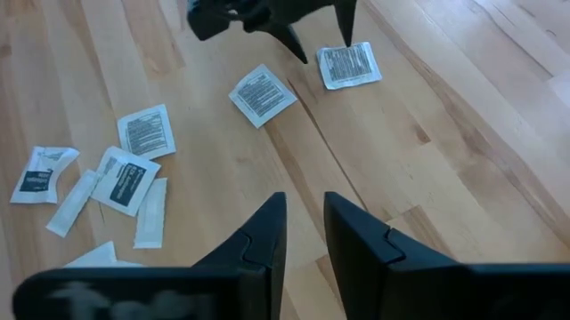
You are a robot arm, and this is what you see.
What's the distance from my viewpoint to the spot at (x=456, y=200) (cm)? approx. 24.3 cm
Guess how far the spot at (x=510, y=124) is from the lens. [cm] approx. 26.5 cm
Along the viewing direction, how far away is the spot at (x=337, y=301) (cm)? approx. 22.2 cm
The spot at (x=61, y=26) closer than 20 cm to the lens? no
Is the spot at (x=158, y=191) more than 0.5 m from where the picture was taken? no
